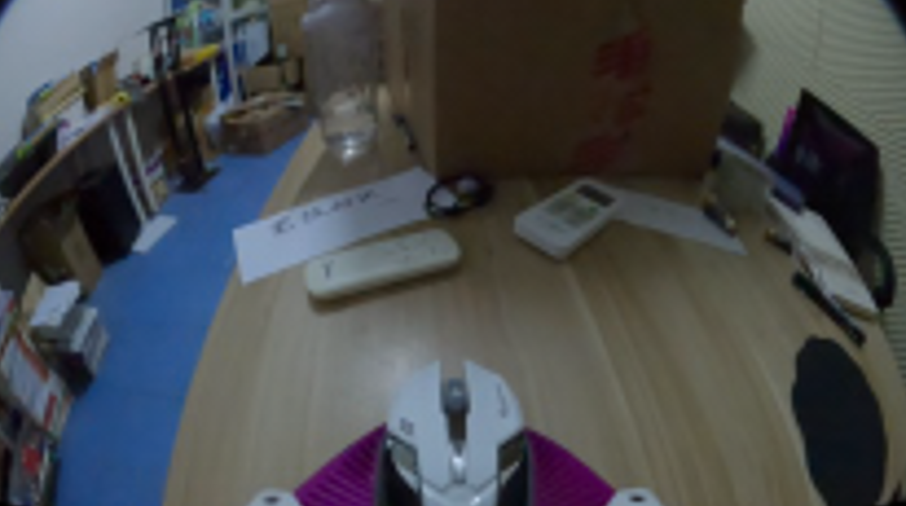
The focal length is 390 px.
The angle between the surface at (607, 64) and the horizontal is 89°.
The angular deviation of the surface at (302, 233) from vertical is 89°.
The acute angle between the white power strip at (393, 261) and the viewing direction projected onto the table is 67°.
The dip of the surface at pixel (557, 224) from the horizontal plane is 2°.
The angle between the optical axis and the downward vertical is 52°.
